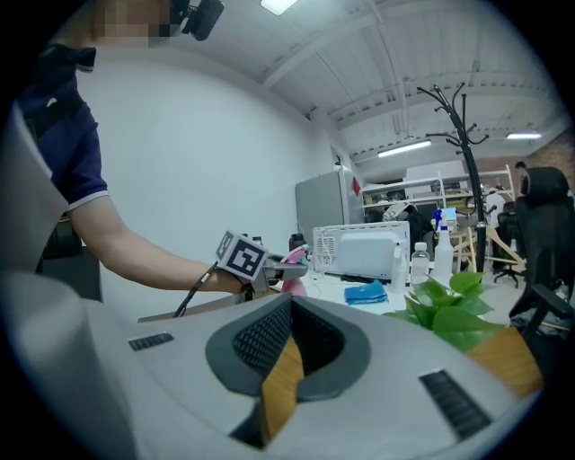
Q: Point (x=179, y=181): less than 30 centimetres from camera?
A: no
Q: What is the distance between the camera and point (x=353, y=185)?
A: 116.5 centimetres
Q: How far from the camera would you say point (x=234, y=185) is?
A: 92.5 centimetres
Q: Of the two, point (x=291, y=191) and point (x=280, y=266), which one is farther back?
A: point (x=291, y=191)
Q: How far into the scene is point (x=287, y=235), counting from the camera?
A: 129.8 centimetres
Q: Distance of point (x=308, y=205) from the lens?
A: 129.7 centimetres
